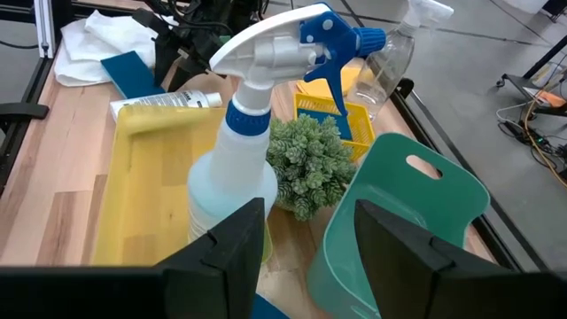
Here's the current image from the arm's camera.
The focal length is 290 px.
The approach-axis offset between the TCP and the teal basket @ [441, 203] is 32.1 centimetres.
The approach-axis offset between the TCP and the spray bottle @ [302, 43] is 9.1 centimetres.
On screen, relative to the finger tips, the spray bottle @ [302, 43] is higher.
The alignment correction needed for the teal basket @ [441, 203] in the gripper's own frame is 24.5 centimetres right and 17.4 centimetres down.
